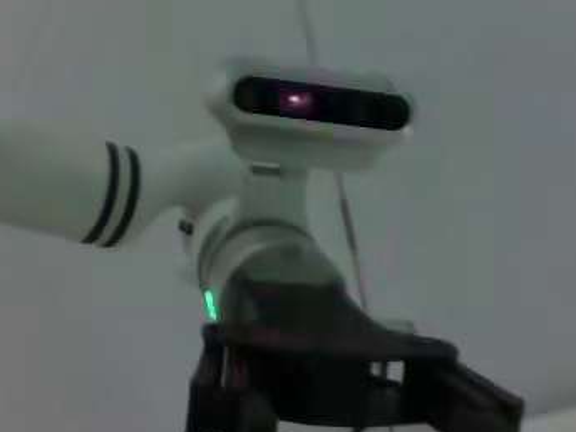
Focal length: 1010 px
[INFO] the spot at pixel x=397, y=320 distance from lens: 85.2 centimetres
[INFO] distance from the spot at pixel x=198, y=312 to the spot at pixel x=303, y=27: 24.6 centimetres
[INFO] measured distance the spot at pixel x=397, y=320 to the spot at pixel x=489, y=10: 26.6 centimetres
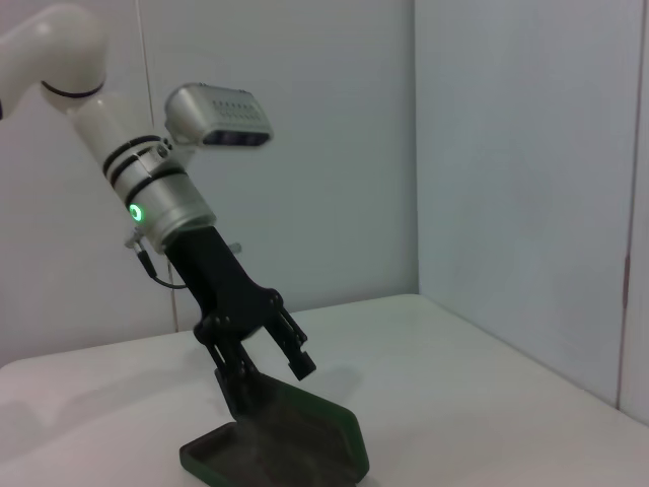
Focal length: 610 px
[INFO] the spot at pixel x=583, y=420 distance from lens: 62.2 centimetres
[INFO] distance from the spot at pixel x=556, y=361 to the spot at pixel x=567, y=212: 16.9 centimetres
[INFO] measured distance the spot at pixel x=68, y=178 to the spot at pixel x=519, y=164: 55.9 centimetres
